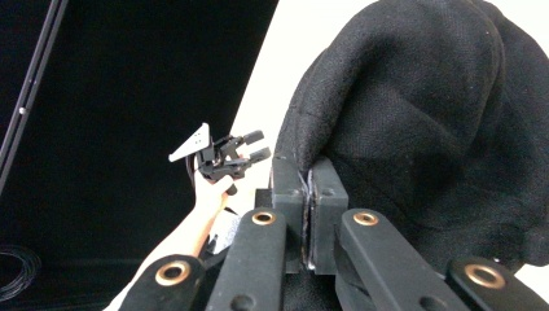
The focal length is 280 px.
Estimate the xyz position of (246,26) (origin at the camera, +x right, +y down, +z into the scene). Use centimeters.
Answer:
(-13.3, -62.7, 136.9)

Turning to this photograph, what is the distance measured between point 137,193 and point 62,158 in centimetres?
35.3

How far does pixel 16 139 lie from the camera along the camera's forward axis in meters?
0.987

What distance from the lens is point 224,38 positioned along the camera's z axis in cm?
132.8

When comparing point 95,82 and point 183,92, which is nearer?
point 95,82

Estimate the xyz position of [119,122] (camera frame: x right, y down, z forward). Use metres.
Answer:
(-0.666, -0.141, 1.210)

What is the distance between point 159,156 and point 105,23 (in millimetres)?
596

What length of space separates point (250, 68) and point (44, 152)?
0.967 meters

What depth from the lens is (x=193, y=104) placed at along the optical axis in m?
1.364

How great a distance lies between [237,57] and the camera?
1.401 meters

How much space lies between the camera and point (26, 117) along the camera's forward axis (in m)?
0.981

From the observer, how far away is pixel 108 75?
1.121 meters

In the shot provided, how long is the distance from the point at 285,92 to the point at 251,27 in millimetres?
870

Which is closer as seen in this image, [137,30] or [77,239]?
[137,30]

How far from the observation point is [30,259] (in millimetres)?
1185

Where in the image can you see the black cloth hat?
(416, 109)

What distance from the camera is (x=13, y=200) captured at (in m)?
1.093

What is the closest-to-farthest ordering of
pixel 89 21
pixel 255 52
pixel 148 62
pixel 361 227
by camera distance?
pixel 361 227 → pixel 89 21 → pixel 148 62 → pixel 255 52
